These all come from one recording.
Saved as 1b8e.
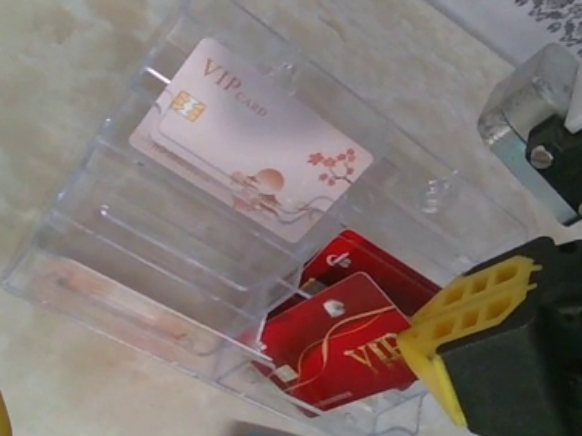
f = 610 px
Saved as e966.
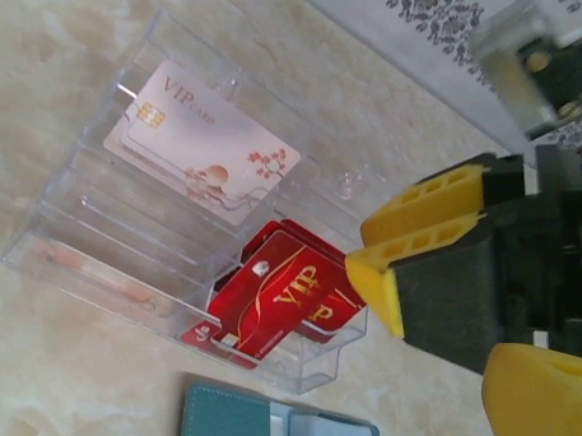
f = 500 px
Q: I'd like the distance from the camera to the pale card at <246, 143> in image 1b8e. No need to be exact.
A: The pale card at <246, 143> in image 1b8e is at a depth of 25 centimeters.
